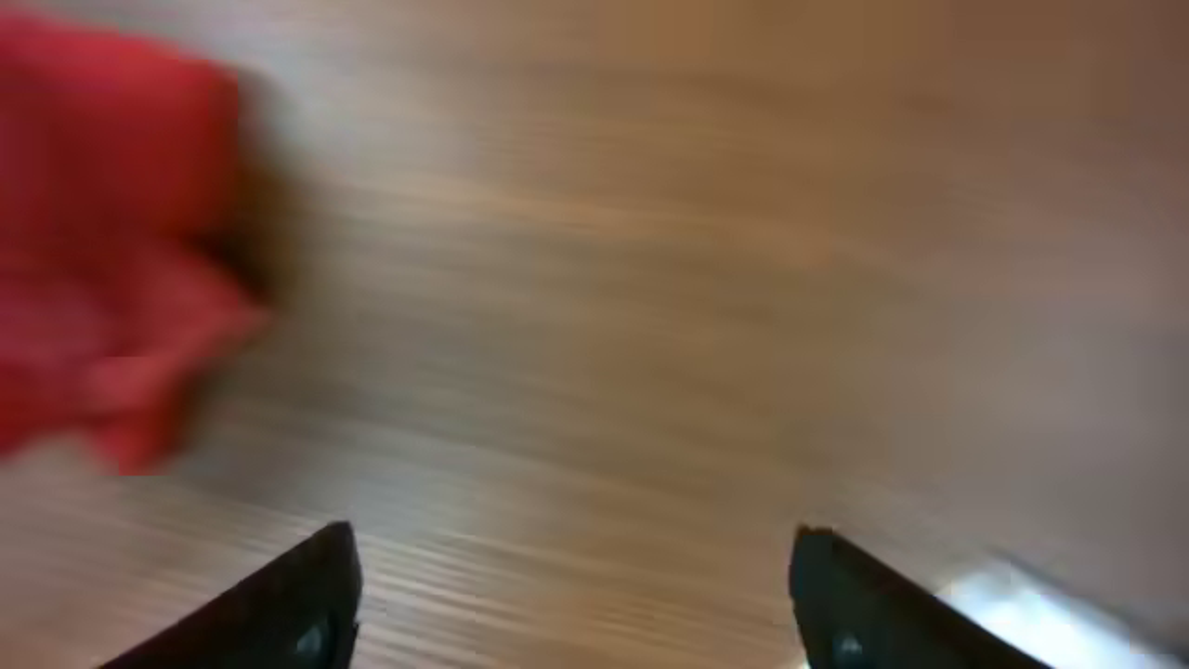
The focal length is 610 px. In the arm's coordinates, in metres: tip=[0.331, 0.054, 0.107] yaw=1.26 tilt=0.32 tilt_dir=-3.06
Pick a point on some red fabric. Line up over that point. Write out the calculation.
Red fabric: pixel (125, 313)
Where the gripper would land: (632, 388)
Offset right in the picture ≈ -0.190 m
Offset up in the picture ≈ 0.023 m
Picture right, in the arm's axes = (cos(yaw), sin(yaw)) = (cos(1.26), sin(1.26)) = (0.306, 0.952)
Picture up, in the arm's axes = (-sin(yaw), cos(yaw)) = (-0.952, 0.306)
Move = offset right × picture right + offset up × picture up = -0.190 × (0.306, 0.952) + 0.023 × (-0.952, 0.306) = (-0.080, -0.174) m
New position = tip + move = (0.331, 0.054) + (-0.080, -0.174) = (0.251, -0.120) m
Length of the move = √((-0.080)² + (-0.174)²) = 0.192 m
Lined up to begin with (within 0.02 m)? 0.192 ≥ 0.02, so no
